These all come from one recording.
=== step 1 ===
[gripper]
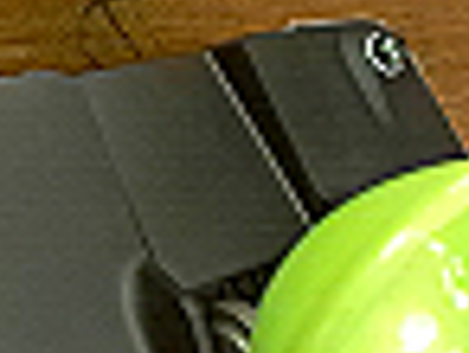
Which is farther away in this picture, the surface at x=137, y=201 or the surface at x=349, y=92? I'd go with the surface at x=349, y=92.
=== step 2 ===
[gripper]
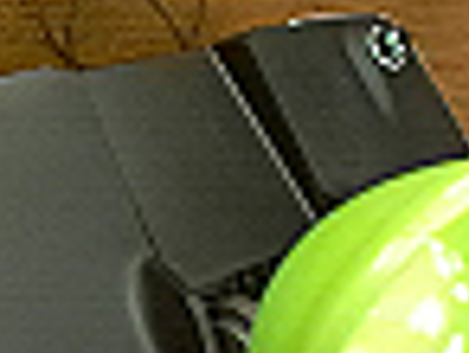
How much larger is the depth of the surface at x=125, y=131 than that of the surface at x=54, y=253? Around 4.6 inches, I think.
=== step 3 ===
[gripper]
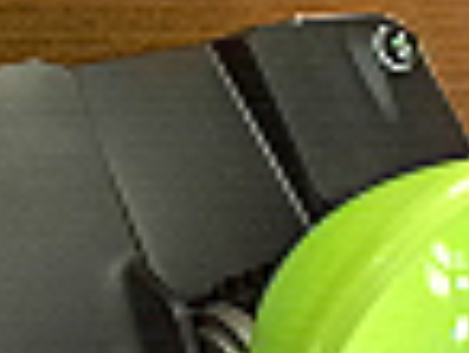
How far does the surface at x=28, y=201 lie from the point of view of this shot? It's roughly 17.2 inches from the lens.
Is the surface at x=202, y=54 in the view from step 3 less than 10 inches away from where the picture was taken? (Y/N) N.
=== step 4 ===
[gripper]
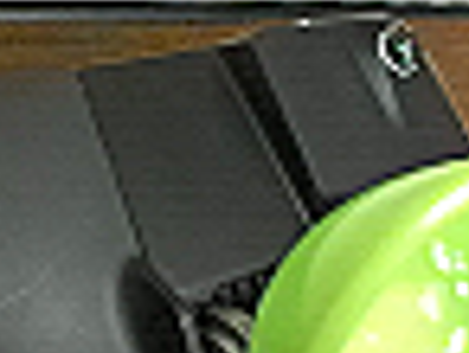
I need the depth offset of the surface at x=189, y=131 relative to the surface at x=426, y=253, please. I'd say 16.2 inches.
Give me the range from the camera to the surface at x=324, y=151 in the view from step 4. 23.2 inches or so.
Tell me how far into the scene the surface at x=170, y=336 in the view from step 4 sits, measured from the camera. 17.2 inches, roughly.
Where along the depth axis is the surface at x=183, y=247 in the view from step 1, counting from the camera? About 20.6 inches.
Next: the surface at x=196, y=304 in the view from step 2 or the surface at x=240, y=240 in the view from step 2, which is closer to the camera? The surface at x=196, y=304 in the view from step 2 sits closer.
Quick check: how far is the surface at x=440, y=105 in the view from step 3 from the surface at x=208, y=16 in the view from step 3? Just about 11.2 inches.
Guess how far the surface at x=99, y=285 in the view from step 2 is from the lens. Estimated at 17.5 inches.
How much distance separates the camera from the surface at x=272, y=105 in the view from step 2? Depth: 23.9 inches.
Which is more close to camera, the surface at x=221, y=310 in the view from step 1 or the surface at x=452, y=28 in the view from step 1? The surface at x=221, y=310 in the view from step 1 is closer to the camera.
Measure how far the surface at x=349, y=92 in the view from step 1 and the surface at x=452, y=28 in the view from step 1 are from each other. That's roughly 21.7 inches.
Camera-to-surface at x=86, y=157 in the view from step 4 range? Roughly 18.6 inches.
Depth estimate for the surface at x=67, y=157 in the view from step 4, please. The camera is 18.3 inches from the surface at x=67, y=157 in the view from step 4.
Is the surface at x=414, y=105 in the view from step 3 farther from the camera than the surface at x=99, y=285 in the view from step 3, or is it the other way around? The surface at x=414, y=105 in the view from step 3, I'd say.
